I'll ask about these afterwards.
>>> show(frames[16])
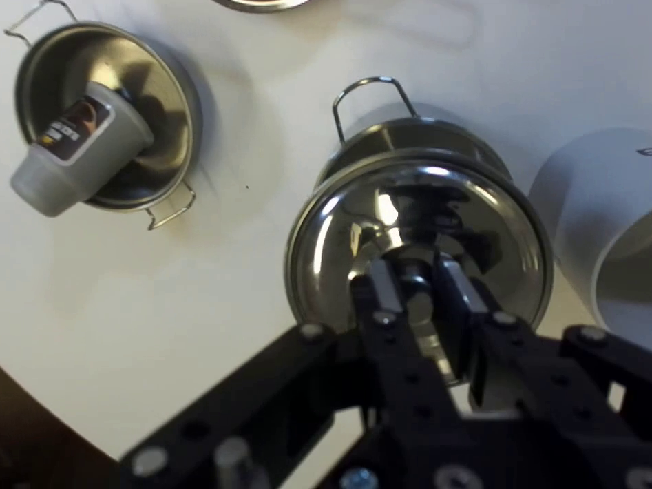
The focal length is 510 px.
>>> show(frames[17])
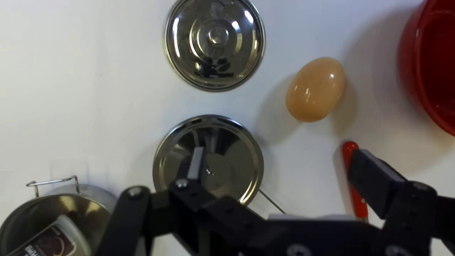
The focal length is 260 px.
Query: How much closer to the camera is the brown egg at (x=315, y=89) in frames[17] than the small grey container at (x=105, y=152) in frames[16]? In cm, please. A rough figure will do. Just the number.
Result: 5
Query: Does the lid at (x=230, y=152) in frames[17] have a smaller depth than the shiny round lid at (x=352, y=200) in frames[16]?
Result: no
